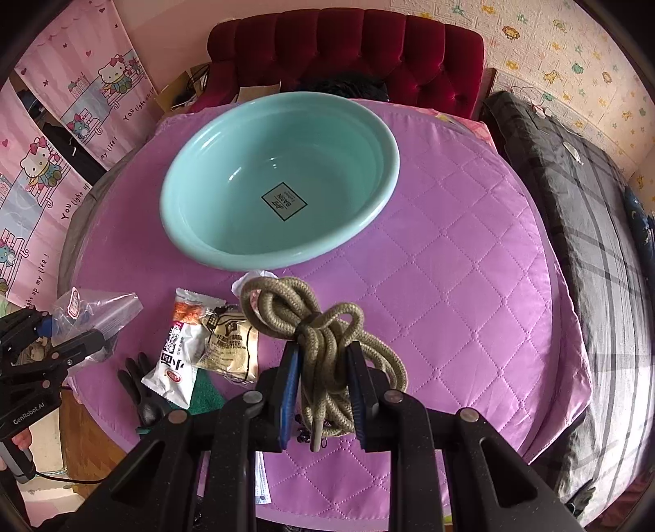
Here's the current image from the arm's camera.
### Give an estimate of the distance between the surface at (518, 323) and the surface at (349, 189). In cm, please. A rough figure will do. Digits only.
28

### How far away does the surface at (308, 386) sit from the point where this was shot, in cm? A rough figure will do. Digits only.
11

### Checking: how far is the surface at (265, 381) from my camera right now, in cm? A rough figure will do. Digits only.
9

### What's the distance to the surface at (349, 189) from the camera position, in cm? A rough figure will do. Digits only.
31

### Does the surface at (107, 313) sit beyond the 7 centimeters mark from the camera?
Yes

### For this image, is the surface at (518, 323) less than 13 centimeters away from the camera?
No

